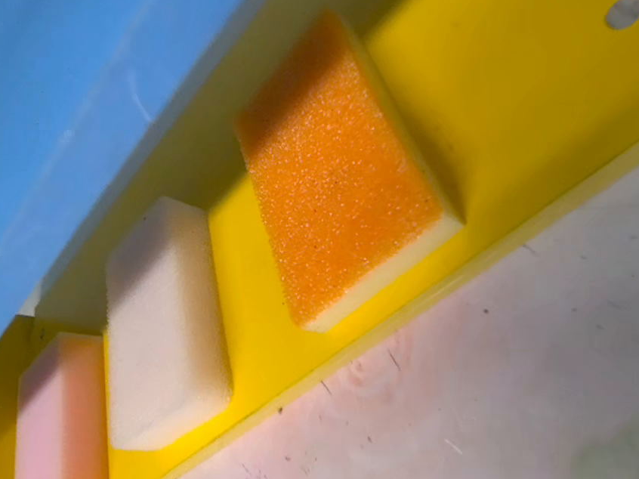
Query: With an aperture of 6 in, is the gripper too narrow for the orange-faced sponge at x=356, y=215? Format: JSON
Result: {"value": false}
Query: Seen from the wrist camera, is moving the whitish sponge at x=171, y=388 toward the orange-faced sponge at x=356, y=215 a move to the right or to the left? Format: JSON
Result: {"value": "right"}
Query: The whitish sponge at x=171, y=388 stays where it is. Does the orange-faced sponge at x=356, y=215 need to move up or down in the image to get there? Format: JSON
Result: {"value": "down"}
